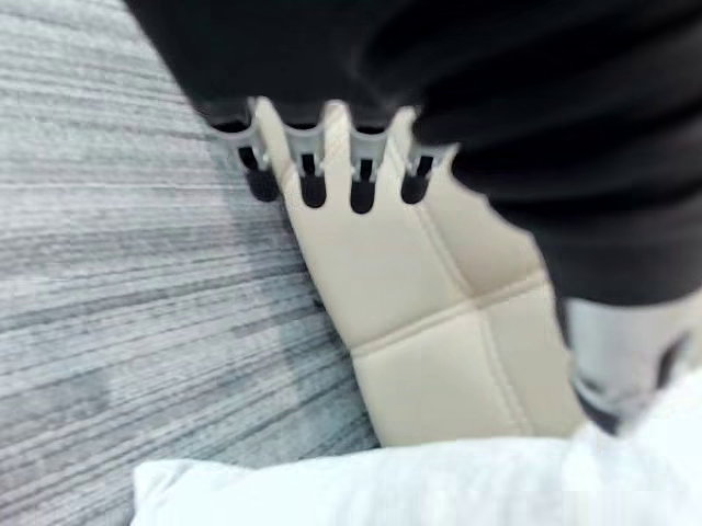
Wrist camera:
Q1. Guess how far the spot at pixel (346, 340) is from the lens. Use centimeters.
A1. About 32.5 cm.

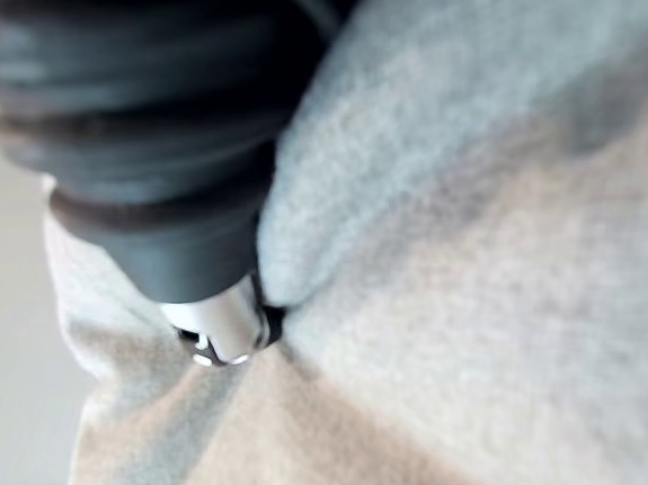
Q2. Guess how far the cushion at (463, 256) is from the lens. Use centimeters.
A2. About 6.5 cm.

